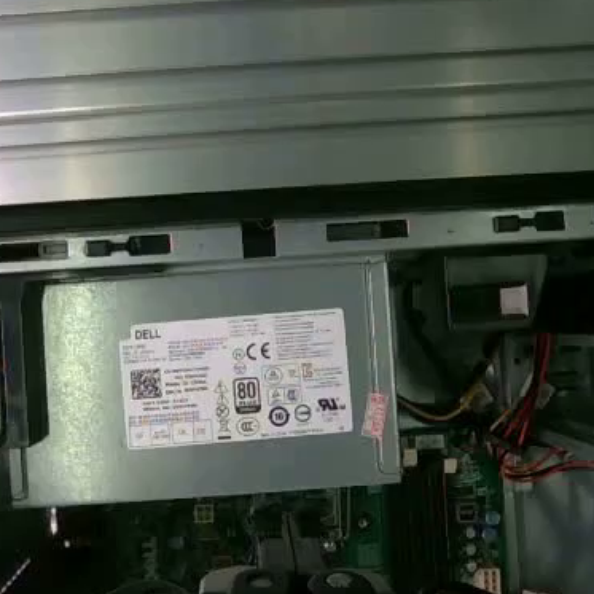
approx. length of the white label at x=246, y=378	0.076 meters
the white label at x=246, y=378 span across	0.042 meters
